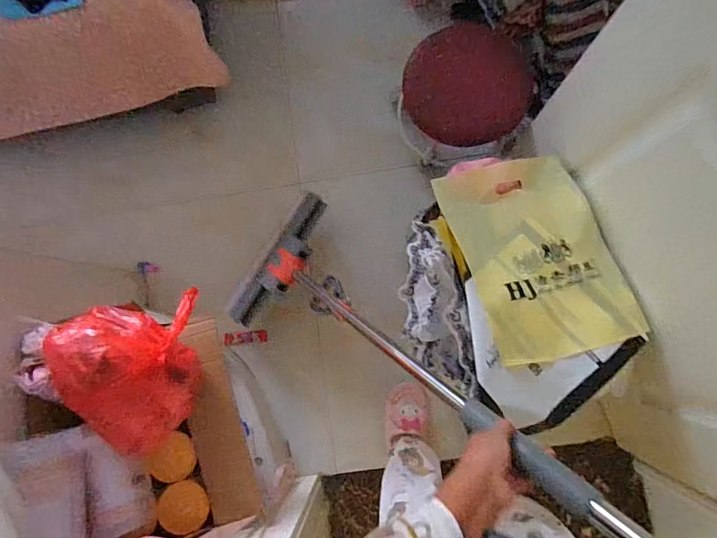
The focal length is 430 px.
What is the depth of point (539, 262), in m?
0.803
